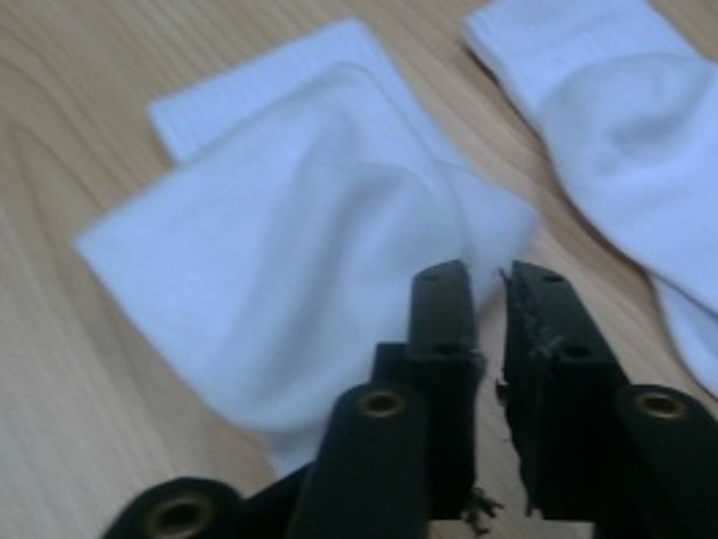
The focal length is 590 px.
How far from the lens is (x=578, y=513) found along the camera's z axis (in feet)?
0.243

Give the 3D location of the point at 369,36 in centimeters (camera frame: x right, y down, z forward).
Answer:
(0.4, -7.5, 19.4)

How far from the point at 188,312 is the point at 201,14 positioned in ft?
0.388

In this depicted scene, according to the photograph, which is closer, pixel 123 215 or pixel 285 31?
pixel 123 215

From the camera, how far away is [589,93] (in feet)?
0.524

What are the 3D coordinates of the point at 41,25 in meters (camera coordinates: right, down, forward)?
(-0.099, -0.077, 0.200)

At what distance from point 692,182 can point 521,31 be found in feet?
0.238

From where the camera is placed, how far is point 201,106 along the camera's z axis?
0.181 metres

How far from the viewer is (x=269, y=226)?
13.7cm

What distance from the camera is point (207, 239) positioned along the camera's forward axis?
0.137m

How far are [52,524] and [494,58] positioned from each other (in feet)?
0.559

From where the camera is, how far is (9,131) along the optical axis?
18.0 cm

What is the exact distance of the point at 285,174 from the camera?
0.142m

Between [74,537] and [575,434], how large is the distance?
0.367 feet

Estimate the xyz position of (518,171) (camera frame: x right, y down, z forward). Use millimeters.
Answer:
(48, -29, 173)

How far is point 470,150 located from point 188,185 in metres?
0.082

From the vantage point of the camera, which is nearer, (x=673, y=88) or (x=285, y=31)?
(x=673, y=88)

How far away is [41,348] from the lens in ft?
0.494

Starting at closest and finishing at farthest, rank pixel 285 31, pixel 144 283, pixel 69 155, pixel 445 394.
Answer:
pixel 445 394 → pixel 144 283 → pixel 69 155 → pixel 285 31

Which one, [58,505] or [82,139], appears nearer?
[58,505]

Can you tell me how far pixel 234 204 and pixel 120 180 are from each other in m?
0.050

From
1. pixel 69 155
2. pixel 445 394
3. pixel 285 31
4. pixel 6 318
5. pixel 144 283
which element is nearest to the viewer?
pixel 445 394

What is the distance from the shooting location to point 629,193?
0.156 m
